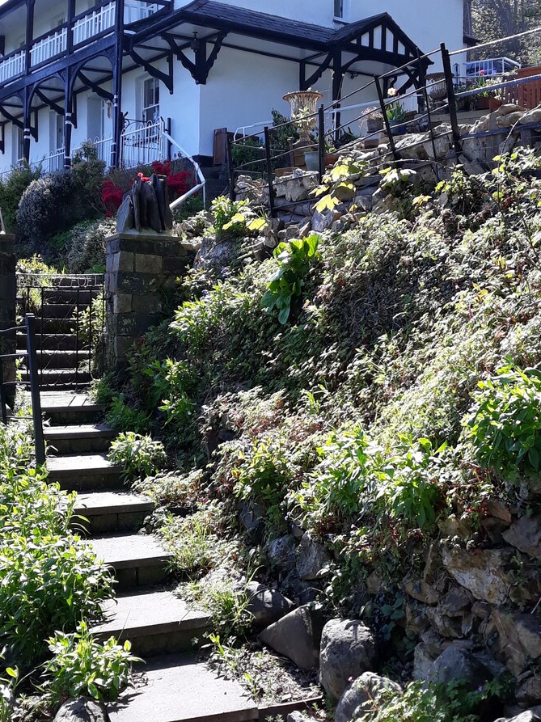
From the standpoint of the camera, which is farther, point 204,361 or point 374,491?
point 204,361

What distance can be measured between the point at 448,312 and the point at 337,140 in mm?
4897

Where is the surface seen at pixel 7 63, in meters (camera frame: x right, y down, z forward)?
(-7.16, -8.11, 25.88)

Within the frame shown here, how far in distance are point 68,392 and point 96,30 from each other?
14.1m

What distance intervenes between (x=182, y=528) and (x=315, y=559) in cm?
141

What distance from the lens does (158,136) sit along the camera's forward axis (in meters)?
20.0

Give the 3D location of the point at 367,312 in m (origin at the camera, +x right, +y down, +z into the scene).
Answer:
(0.71, -0.36, 6.98)

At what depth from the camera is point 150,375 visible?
861 centimetres

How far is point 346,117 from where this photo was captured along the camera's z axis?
18838 mm

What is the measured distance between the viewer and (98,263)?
48.0 feet

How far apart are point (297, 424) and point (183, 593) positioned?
131 cm

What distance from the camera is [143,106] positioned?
21529 millimetres

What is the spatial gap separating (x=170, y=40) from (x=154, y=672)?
16.1m

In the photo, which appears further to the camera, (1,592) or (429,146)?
(429,146)

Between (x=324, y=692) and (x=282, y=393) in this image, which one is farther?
(x=282, y=393)

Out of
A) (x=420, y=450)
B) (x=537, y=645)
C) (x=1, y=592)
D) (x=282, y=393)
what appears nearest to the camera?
(x=537, y=645)

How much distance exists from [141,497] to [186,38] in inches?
559

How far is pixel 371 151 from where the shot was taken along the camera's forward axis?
352 inches

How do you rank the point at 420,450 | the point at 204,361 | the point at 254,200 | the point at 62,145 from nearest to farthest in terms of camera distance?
1. the point at 420,450
2. the point at 204,361
3. the point at 254,200
4. the point at 62,145

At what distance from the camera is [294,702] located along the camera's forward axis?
5.07 m

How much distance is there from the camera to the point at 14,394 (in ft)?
29.9

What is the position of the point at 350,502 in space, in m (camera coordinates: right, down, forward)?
(0.44, 0.77, 5.26)

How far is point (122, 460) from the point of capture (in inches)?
303
